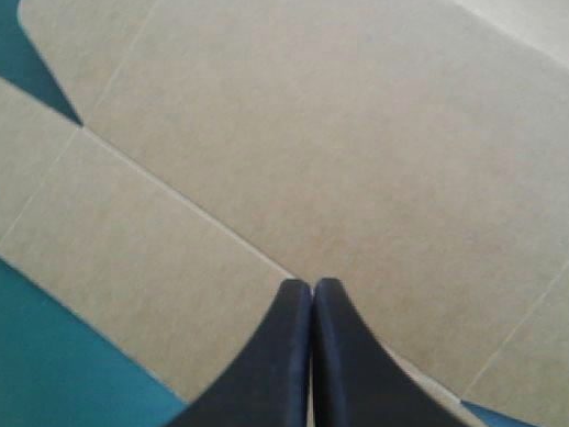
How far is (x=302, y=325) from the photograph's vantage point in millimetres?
98

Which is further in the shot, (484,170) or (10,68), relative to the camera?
(10,68)

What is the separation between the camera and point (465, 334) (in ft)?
1.038

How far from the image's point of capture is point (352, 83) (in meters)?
0.327

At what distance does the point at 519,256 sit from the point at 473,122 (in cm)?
8.1

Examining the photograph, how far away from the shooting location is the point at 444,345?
319mm

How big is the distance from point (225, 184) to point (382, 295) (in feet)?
0.391

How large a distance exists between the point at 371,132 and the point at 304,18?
0.277ft

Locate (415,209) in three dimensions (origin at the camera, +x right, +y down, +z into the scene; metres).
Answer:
(0.078, -0.003, 0.319)

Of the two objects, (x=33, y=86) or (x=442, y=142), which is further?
(x=33, y=86)

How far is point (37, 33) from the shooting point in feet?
1.270

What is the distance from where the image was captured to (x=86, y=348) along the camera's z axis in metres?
0.345

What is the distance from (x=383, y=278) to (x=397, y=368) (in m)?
0.243

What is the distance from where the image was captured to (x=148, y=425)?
33.4cm

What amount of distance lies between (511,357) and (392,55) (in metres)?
0.188

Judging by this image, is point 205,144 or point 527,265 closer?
point 527,265

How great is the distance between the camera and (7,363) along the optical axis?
34.4 cm

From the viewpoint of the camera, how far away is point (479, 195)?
1.023ft

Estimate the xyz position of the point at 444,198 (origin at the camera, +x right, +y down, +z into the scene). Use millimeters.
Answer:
(94, -9, 316)

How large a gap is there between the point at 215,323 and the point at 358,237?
10.4 centimetres

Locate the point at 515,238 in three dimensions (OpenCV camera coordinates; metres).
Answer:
(0.132, 0.014, 0.310)
